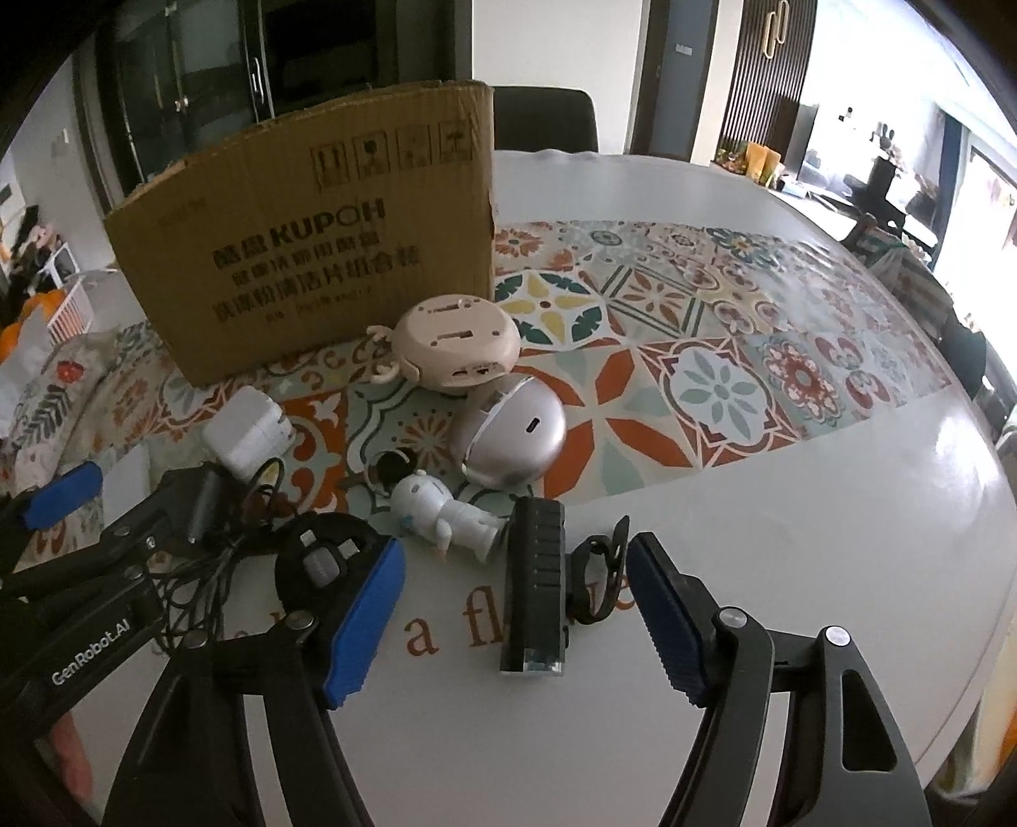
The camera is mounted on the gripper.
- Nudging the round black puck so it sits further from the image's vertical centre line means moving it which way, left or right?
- left
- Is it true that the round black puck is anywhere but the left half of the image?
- no
